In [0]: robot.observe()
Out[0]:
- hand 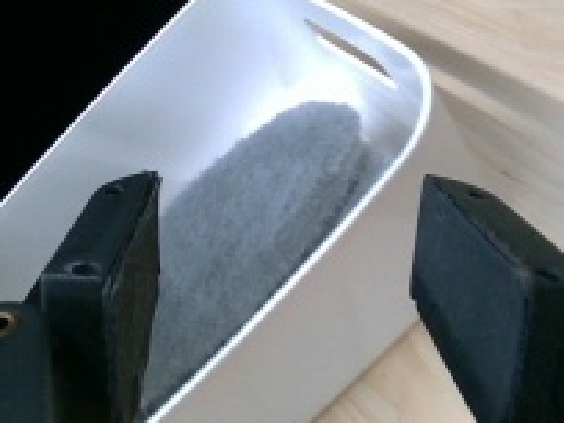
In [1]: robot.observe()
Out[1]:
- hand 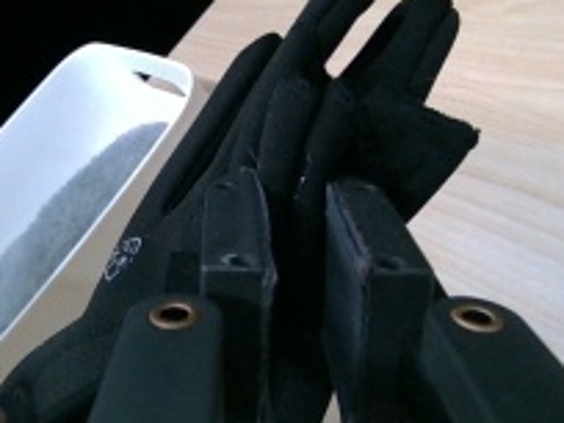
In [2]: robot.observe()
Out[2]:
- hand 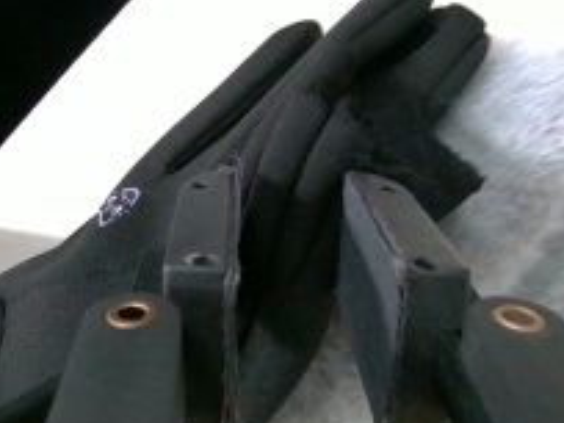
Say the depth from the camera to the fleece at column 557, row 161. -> 163 mm.
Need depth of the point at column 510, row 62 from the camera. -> 171 mm.
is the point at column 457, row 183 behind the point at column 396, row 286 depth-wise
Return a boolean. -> True
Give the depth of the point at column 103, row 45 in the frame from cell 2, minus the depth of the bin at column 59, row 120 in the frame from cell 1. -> -252 mm.
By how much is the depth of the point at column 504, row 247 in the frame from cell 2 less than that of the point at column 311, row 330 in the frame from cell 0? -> 58 mm.
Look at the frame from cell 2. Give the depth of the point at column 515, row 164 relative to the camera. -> 165 mm.
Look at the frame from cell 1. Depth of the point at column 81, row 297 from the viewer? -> 311 mm.
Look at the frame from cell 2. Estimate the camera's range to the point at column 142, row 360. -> 64 mm.
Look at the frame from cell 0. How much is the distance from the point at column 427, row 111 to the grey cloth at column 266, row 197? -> 95 mm.
